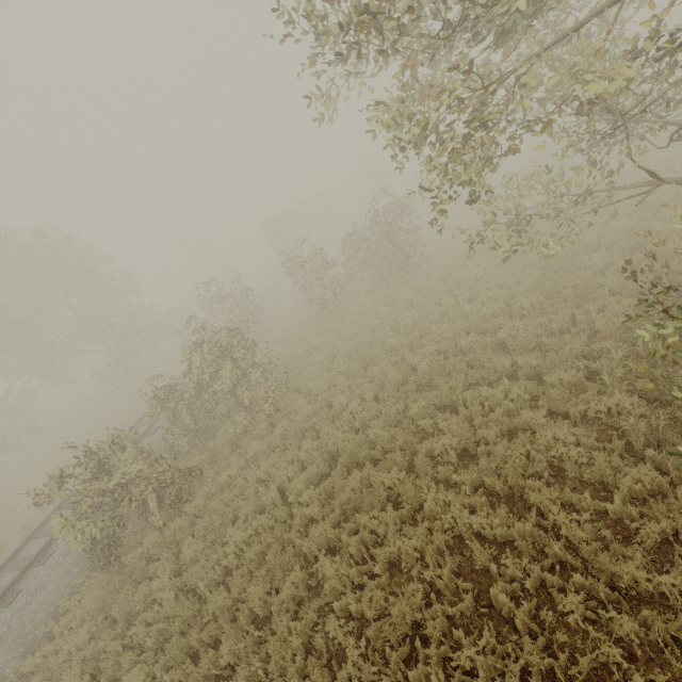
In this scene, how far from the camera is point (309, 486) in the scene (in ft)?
26.6

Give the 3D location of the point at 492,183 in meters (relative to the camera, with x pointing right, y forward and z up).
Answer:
(12.57, 28.22, 13.01)

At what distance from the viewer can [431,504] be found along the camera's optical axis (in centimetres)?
628

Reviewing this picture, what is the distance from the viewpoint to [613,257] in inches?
418

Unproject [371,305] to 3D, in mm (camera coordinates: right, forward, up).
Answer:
(1449, 16266, 1703)

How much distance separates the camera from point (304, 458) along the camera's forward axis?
9.02m

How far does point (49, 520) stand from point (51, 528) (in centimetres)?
68

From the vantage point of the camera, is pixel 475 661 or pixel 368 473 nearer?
pixel 475 661

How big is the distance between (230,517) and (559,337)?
365 inches

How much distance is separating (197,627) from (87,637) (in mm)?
2793

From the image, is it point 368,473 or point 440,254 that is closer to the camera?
point 368,473

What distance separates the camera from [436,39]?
3943 millimetres

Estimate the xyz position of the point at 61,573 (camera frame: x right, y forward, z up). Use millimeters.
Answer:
(-7722, 9414, -6428)

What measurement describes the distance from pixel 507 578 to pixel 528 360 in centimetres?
485

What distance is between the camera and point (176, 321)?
3225cm

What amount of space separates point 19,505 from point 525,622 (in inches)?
758

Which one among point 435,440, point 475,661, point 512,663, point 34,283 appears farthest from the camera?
point 34,283

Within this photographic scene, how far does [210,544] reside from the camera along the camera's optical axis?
327 inches

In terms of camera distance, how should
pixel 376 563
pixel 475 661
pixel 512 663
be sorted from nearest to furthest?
pixel 512 663 → pixel 475 661 → pixel 376 563

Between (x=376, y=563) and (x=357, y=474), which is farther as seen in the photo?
(x=357, y=474)

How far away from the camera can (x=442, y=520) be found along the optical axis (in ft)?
19.9

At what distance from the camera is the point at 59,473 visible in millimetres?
8859

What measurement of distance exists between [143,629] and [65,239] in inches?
936
